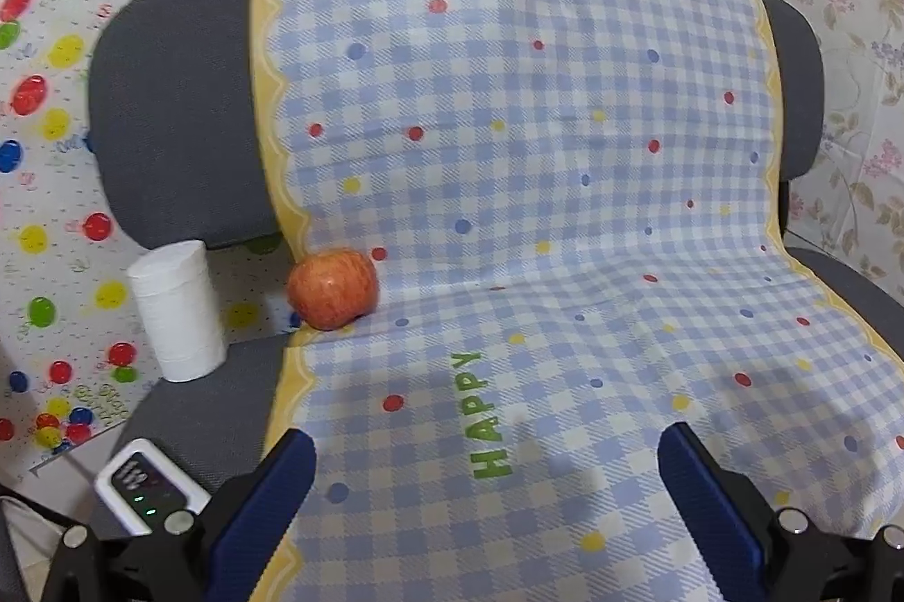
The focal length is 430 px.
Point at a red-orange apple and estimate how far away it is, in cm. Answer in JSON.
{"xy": [333, 289], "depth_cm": 34.0}
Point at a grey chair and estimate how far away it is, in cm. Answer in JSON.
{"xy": [161, 124], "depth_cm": 26.3}
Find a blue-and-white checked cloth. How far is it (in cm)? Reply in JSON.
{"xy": [522, 209], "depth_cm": 40.4}
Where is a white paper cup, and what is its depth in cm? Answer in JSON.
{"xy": [177, 321], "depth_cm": 28.5}
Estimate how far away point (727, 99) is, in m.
0.396
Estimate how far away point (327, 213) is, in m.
0.357
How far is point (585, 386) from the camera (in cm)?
28.6
